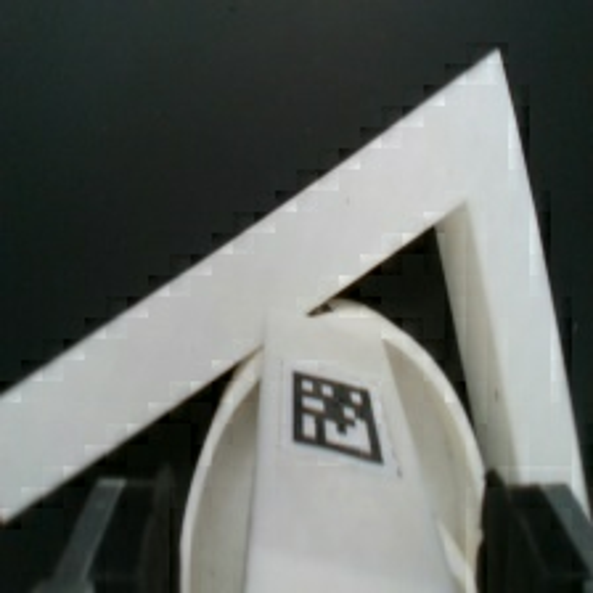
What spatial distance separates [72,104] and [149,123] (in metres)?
0.027

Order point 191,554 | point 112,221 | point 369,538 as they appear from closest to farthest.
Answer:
1. point 369,538
2. point 191,554
3. point 112,221

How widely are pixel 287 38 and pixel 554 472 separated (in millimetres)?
123

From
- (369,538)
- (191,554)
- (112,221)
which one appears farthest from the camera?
(112,221)

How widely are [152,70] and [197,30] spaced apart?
0.059 ft

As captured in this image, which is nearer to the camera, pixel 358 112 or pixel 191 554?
pixel 191 554

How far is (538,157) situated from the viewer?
16.3cm

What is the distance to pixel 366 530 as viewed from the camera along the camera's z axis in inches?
3.04

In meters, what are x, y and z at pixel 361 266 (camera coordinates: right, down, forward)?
(0.019, -0.004, 0.129)

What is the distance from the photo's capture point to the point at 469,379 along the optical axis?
0.157 m

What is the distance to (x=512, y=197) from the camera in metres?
0.132

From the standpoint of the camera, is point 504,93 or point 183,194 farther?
point 183,194

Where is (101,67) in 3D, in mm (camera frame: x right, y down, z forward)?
(-71, -45, 149)

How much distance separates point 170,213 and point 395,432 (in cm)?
9.5

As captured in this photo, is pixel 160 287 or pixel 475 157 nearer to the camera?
pixel 475 157

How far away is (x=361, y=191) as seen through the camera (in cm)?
12.8

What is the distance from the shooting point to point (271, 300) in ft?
0.416

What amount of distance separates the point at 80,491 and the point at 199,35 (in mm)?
103

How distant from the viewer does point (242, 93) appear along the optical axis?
153 mm

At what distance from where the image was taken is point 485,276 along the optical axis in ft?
0.433

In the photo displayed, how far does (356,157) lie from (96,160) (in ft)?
0.305

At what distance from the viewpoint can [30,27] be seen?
147mm

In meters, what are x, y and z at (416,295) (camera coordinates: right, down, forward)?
(0.045, 0.001, 0.160)
